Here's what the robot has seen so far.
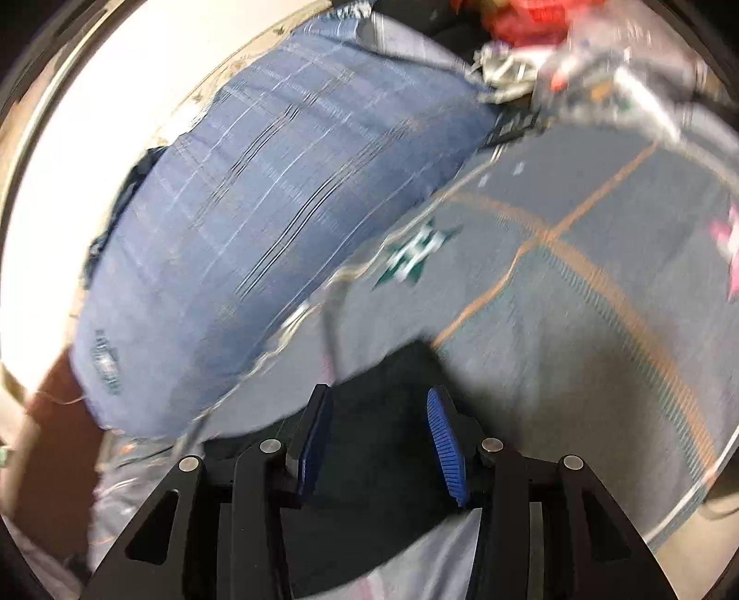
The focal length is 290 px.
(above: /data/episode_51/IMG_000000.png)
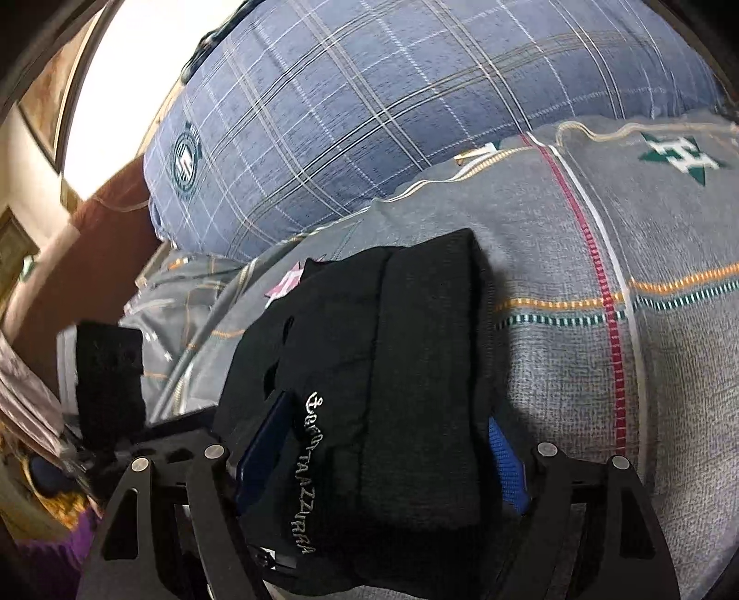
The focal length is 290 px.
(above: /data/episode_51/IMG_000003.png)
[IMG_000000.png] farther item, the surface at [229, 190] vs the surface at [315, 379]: The surface at [229, 190].
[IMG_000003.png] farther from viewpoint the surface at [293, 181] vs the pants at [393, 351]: The surface at [293, 181].
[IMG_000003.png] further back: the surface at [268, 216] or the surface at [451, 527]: The surface at [268, 216].
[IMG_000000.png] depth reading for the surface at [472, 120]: 16 inches.
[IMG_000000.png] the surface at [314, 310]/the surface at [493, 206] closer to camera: The surface at [493, 206].
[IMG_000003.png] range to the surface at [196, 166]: 17 inches.
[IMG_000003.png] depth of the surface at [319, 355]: 4 inches.
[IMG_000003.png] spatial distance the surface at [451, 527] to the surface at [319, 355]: 3 inches.
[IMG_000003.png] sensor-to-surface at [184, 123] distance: 15 inches.
